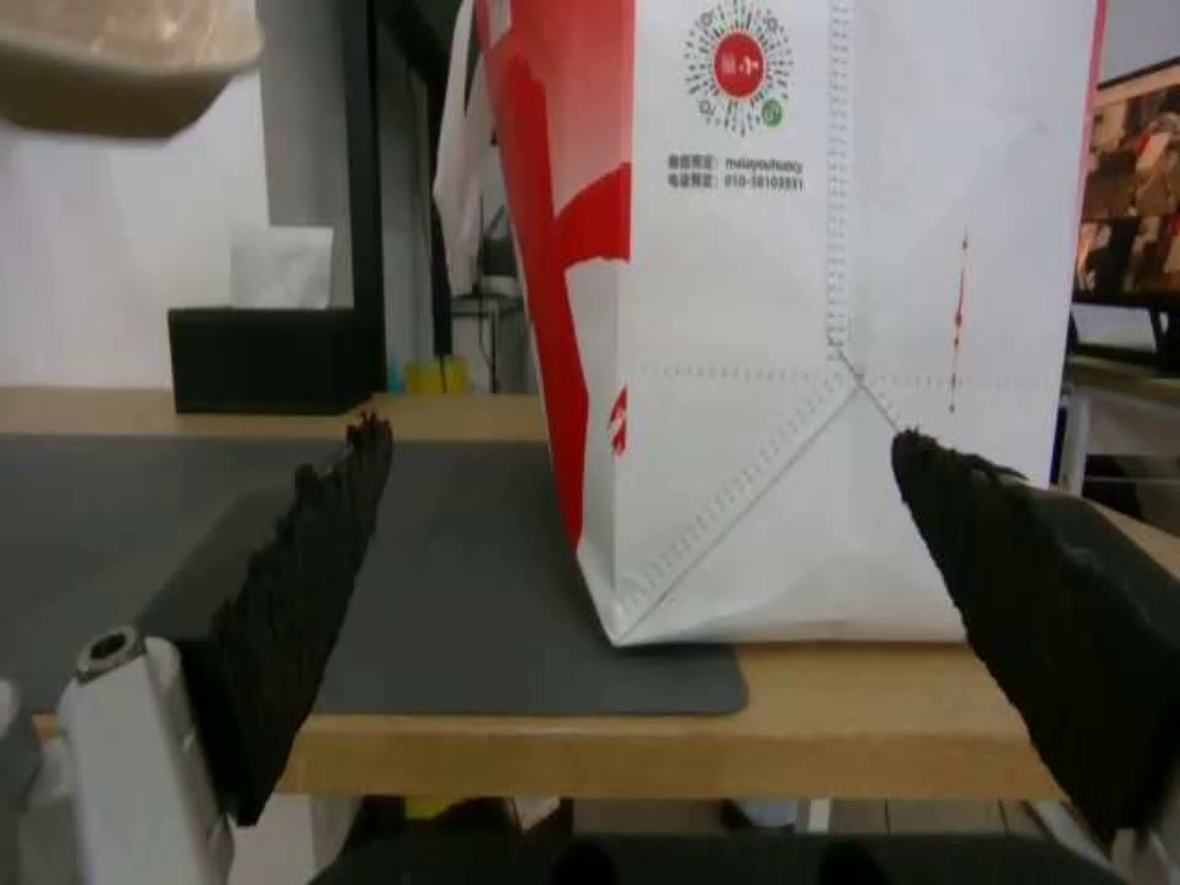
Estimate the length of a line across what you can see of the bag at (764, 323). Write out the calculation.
Actual size: about 24.8 cm
Edge pixels: (531, 323), (1067, 323)
Size in the image = 1067 - 531 = 536 px
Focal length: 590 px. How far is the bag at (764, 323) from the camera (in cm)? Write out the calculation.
Depth = focal length * actual size / size in the image = 590 * 24.8 / 536 = 27.3 cm
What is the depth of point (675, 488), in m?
0.263
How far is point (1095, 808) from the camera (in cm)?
7.7
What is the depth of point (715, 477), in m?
0.262
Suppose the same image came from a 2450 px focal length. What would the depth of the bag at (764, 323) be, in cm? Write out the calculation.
Depth = focal length * actual size / size in the image = 2450 * 24.8 / 536 = 113.4 cm
